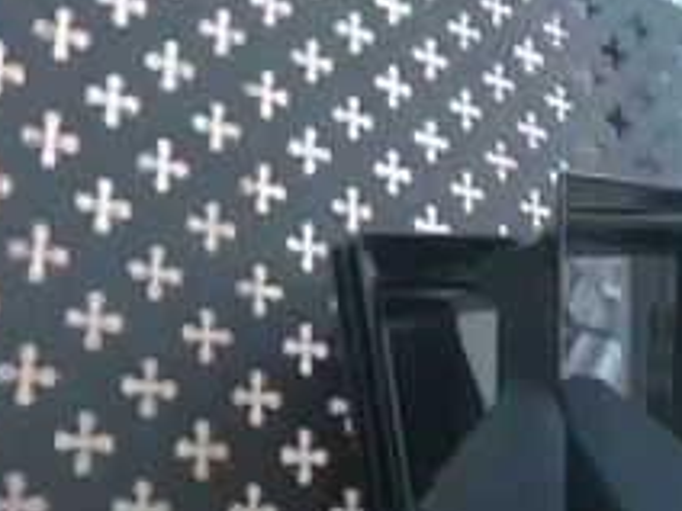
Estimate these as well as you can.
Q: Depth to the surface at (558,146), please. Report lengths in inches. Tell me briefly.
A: About 7.7 inches from the camera.
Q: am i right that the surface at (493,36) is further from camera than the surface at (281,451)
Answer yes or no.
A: Yes
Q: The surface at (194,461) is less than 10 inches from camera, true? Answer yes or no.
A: Yes
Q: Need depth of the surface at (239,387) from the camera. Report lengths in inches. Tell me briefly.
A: Roughly 5.8 inches from the viewpoint.
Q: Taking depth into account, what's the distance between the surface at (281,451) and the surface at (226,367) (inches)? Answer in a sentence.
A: The distance is about 0.6 inches.
